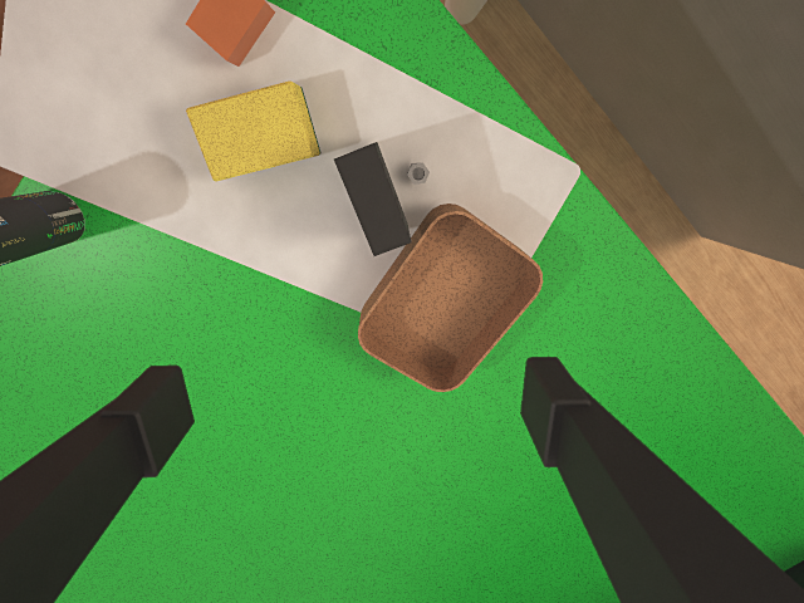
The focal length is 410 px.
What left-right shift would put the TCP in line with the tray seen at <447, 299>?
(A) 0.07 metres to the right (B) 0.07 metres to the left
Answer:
(A) 0.07 metres to the right
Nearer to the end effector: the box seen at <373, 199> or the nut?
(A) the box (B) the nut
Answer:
(A) the box
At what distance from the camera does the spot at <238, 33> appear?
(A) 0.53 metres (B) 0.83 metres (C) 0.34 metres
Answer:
(C) 0.34 metres
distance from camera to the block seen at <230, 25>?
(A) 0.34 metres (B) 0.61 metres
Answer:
(A) 0.34 metres
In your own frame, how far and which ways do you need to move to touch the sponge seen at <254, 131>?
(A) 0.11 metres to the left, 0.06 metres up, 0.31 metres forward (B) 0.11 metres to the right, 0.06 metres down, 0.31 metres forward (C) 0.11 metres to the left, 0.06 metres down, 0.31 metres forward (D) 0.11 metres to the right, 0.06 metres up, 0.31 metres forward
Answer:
(A) 0.11 metres to the left, 0.06 metres up, 0.31 metres forward
